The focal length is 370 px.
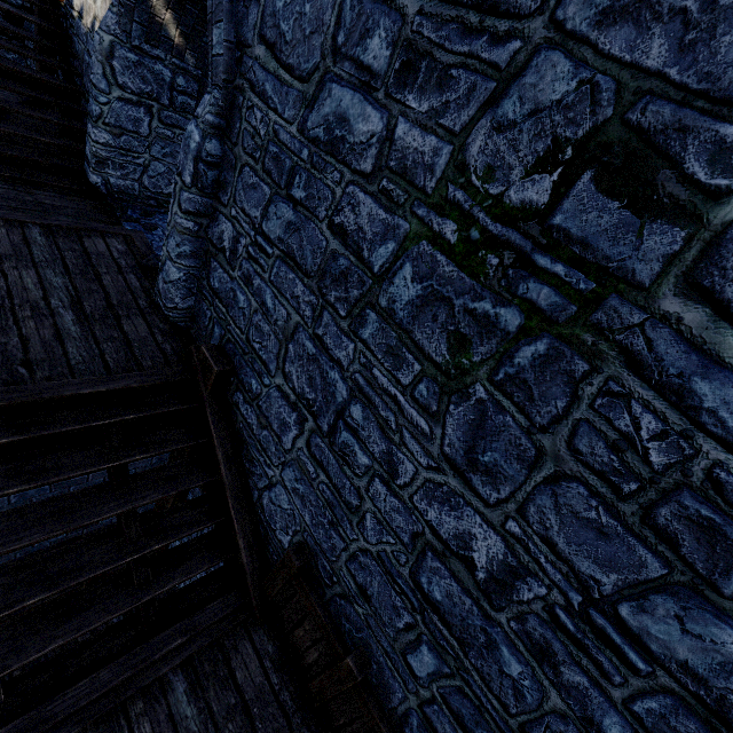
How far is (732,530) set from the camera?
1411 mm

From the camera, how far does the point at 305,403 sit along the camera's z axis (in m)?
3.13

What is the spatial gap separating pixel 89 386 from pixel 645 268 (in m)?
4.18

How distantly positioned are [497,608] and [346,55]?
3.57 meters

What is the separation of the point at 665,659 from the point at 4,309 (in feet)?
18.2

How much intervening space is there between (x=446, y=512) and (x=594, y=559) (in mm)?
802

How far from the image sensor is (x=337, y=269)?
269 cm

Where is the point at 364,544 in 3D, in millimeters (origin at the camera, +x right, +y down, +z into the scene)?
(-13, 1374, 2828)

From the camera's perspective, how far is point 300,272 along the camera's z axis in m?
2.97

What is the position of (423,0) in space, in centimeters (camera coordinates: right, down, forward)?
(31, -200, 200)

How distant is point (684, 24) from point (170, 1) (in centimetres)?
613

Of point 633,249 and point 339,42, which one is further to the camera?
point 339,42

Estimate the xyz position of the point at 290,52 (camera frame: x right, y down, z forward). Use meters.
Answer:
(-0.57, -2.36, 2.76)

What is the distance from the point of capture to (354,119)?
2418 mm

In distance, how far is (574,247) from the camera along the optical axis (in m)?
1.66

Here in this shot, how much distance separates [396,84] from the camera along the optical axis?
2.17 m

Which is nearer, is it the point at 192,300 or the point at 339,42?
the point at 339,42

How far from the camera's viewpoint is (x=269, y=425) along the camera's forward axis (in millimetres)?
3549

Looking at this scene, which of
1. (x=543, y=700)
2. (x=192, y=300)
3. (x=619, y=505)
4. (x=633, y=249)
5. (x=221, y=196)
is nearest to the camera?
(x=633, y=249)

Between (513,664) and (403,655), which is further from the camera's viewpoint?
(403,655)

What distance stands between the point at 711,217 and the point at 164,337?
4698 millimetres

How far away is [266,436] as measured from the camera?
142 inches

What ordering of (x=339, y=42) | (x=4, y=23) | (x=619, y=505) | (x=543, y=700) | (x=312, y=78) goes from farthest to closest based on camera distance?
(x=4, y=23)
(x=312, y=78)
(x=339, y=42)
(x=543, y=700)
(x=619, y=505)
